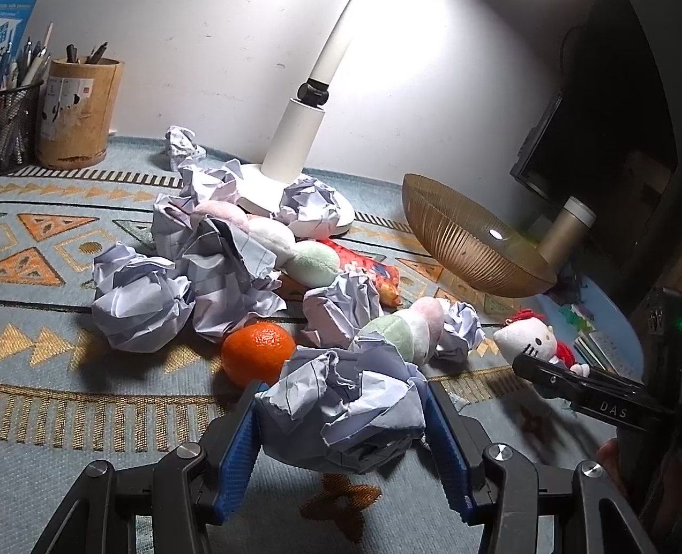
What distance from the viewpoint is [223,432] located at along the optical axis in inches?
3.12

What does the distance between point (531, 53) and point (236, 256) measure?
65.2cm

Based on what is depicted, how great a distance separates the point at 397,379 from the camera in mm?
94

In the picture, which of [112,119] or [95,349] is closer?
[95,349]

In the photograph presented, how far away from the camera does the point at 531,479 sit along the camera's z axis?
0.186 feet

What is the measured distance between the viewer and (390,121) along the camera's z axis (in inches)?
18.58

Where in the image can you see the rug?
(24, 427)

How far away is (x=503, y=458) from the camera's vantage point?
65 mm

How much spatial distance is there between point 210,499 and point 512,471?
71 mm

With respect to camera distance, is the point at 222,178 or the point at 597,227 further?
the point at 597,227

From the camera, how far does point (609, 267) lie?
0.590 m

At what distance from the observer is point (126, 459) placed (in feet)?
0.342

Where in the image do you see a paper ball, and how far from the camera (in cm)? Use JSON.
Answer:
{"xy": [346, 405], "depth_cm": 8.3}

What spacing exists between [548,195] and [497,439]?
51.6cm

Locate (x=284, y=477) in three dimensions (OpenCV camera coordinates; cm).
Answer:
(-2.7, 9.4, 13.3)

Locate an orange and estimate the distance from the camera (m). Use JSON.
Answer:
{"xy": [257, 352], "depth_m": 0.152}

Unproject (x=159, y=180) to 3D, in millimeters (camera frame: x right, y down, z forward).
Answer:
(-197, -109, 311)

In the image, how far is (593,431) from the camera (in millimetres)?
268

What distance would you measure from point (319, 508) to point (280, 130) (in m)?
0.371

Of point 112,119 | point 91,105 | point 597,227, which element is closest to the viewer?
point 91,105
